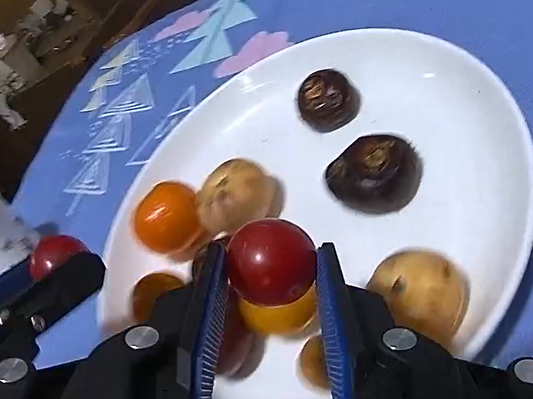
Q: To slide the dark wrinkled fruit at (374, 176) toward the orange fruit at (165, 220), which way do I push it, right or left, from the camera's view?
(A) right
(B) left
A: B
Q: If the dark wrinkled fruit at (374, 176) stays put and the orange fruit at (165, 220) is nudged so they touch, which way is the orange fruit at (165, 220) nudged, left or right, as the camera sees it?
(A) left
(B) right
A: B
Q: Would tapping the plate at (425, 89) from the right move it closer to the middle of the image?
(A) no
(B) yes
A: B
